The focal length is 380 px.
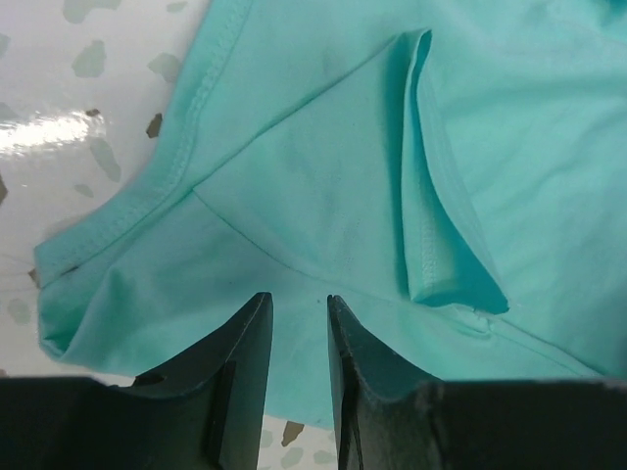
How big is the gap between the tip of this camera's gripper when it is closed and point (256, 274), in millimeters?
45

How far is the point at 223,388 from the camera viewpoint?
71 millimetres

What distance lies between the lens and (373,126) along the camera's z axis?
0.186m

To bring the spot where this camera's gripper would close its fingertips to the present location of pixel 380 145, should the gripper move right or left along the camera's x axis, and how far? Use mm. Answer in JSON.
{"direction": "right", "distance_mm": 38}

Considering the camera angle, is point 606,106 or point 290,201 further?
point 606,106

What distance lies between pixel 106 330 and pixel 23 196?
0.204 feet

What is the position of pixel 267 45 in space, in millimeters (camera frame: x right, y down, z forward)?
(-22, -81, 160)

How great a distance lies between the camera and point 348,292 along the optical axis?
203 mm

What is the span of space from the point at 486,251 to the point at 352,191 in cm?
8.0

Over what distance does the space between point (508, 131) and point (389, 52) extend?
3.44 inches

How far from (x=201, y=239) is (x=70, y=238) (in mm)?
52

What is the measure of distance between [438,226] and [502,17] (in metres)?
0.112

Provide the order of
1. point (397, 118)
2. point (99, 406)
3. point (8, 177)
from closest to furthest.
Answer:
point (99, 406)
point (8, 177)
point (397, 118)

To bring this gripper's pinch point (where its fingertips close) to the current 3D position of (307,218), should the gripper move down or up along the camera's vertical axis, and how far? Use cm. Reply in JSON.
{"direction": "up", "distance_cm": 3.4}

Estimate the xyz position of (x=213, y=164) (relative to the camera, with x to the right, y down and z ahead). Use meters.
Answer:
(-0.047, -0.032, 0.167)

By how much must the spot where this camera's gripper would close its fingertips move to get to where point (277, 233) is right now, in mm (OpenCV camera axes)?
(-12, -27, 36)

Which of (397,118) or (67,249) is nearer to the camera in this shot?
(67,249)

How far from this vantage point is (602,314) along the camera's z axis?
0.291 metres

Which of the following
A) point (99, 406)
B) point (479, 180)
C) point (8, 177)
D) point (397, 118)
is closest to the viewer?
point (99, 406)

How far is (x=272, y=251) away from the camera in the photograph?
187 mm

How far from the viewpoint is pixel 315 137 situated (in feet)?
0.585

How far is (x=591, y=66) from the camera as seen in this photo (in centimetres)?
22.2

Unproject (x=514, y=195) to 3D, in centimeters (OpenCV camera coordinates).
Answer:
(11.7, -2.6, 22.8)

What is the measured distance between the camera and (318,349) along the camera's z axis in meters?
0.210

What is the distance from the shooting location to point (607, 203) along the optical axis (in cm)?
25.8

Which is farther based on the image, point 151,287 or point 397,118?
point 397,118

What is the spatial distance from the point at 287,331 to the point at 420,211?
0.306ft
